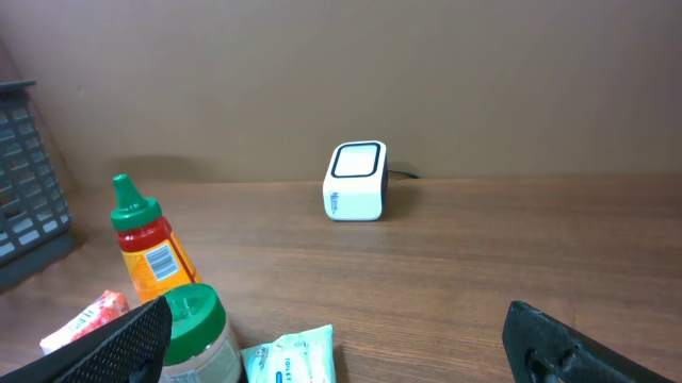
From the wrist camera's point of view, how high or low is the glossy green plastic packet near column 294, row 360 relative to the gripper's aim?
Looking through the wrist camera, the vertical separation between the gripper's forward line and the glossy green plastic packet near column 294, row 360 is 162 mm down.
Which direction and how far sideways to align the fingertips with the glossy green plastic packet near column 294, row 360?
The lateral shift required before the jaws line up with the glossy green plastic packet near column 294, row 360 is 35 mm to the left.
Would moving the gripper 200 mm in its pointing direction leave it still before the glossy green plastic packet near column 294, row 360? Reply YES or NO.
NO.
